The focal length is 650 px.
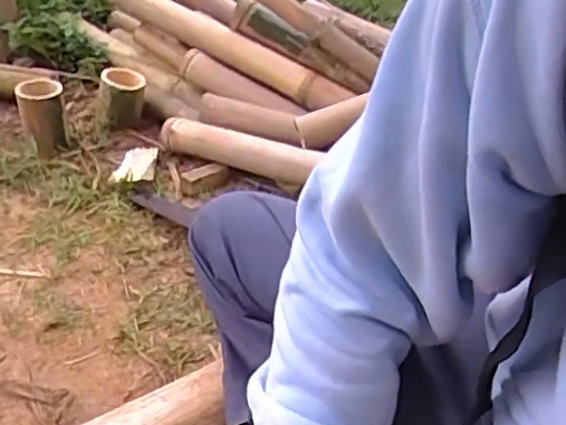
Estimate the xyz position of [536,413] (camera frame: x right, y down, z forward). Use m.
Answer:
(0.148, 0.117, 0.376)

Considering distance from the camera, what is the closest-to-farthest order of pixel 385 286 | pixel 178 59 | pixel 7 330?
pixel 385 286, pixel 7 330, pixel 178 59

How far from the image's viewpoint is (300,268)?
44.2 cm

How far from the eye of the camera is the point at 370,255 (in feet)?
1.29

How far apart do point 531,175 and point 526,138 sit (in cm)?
2.0

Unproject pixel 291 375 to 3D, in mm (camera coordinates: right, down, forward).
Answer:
(6, 111, 444)

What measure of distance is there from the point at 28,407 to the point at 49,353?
82 mm

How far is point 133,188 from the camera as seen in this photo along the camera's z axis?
1105 mm

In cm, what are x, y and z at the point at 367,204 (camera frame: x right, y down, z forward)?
(4.6, -0.5, 35.3)

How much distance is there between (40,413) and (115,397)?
8.4 centimetres

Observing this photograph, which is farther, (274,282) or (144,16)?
(144,16)

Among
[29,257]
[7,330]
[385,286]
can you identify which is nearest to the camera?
[385,286]

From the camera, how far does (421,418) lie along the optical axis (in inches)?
19.53

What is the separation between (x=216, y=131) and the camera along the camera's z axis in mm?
1137

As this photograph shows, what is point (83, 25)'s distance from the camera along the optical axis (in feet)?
4.62

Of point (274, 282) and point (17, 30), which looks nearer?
point (274, 282)

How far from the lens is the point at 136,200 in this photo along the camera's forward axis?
1.09 m

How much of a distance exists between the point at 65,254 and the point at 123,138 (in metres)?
0.31

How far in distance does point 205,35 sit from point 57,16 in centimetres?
38.3

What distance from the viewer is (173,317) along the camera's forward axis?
0.90 meters

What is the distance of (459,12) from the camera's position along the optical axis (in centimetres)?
26.5

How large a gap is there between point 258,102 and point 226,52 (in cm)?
12.4

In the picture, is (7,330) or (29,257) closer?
(7,330)
